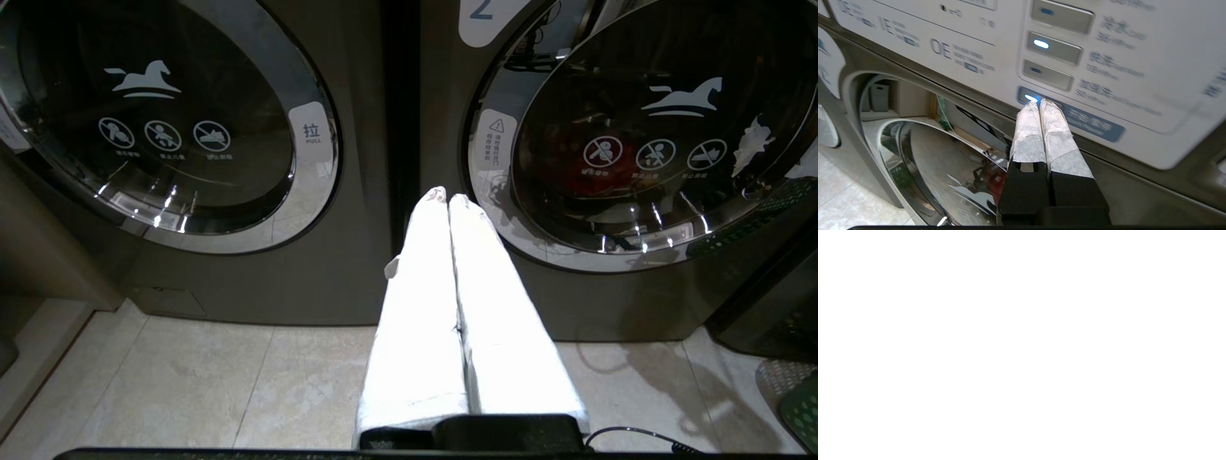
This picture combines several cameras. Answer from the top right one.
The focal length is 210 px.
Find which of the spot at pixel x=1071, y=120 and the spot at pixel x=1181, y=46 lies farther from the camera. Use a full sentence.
From the camera's viewpoint, the farther of the spot at pixel x=1071, y=120 and the spot at pixel x=1181, y=46 is the spot at pixel x=1071, y=120.

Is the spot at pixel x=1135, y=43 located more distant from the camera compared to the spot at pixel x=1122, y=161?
No.

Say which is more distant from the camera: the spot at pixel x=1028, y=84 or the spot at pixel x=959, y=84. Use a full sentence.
Measured from the camera, the farther of the spot at pixel x=1028, y=84 and the spot at pixel x=959, y=84 is the spot at pixel x=959, y=84.

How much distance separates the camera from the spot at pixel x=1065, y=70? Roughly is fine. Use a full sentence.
The z-distance from the camera to the spot at pixel x=1065, y=70 is 13 cm.

